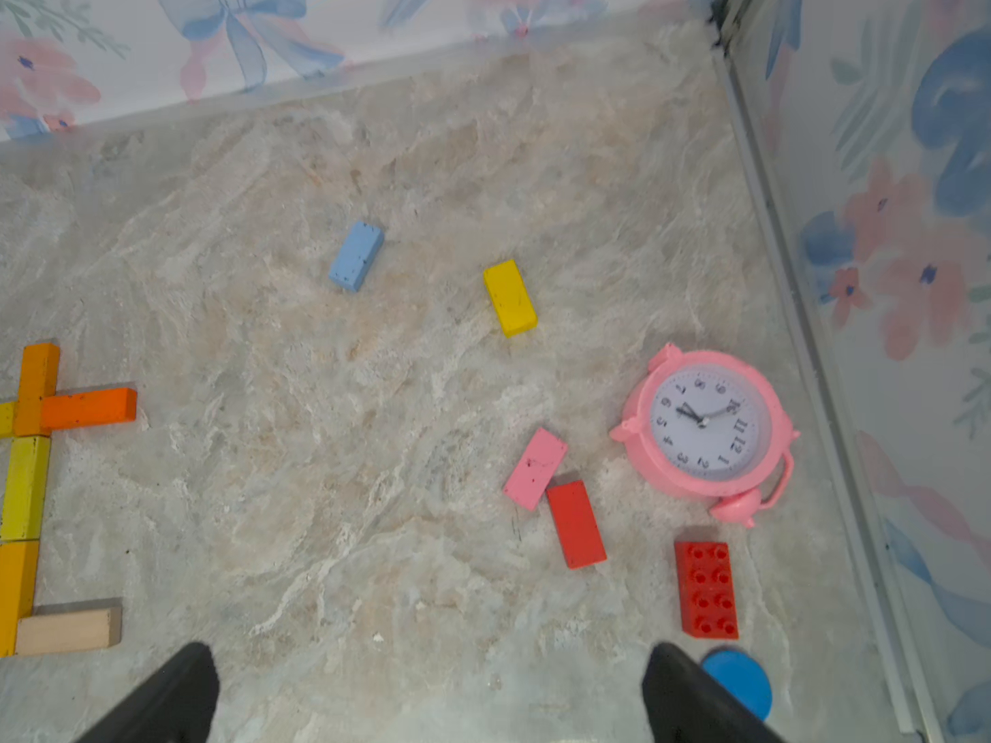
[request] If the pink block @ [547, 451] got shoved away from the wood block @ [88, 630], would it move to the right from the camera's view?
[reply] Yes.
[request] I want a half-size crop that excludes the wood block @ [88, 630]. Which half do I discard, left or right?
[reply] Left.
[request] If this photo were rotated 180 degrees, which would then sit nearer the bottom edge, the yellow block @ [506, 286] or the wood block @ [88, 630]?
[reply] The yellow block.
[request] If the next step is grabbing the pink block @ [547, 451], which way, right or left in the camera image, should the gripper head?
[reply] Right.
